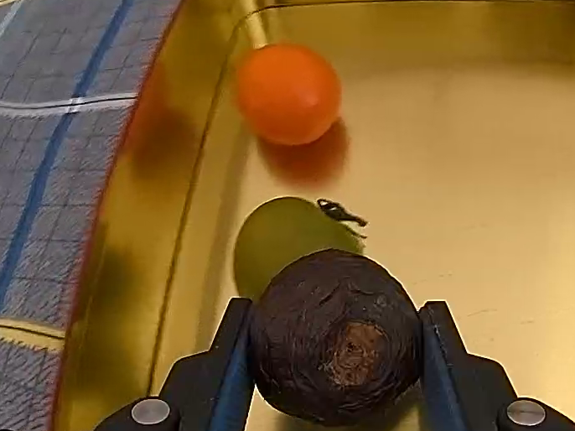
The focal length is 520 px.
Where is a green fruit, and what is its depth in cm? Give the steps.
Location: (283, 231)
Endpoints: (233, 263), (333, 219)
Size in the image = √((333 - 233)² + (263 - 219)²) = 109 px
Actual size ≈ 2.9 cm
Depth = focal length · actual size / size in the image = 520 · 2.9 / 109 = 13.8 cm
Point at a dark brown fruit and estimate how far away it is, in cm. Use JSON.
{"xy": [334, 329], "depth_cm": 10.0}
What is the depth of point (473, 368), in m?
0.09
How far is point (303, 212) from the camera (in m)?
0.14
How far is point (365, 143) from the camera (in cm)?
18.4
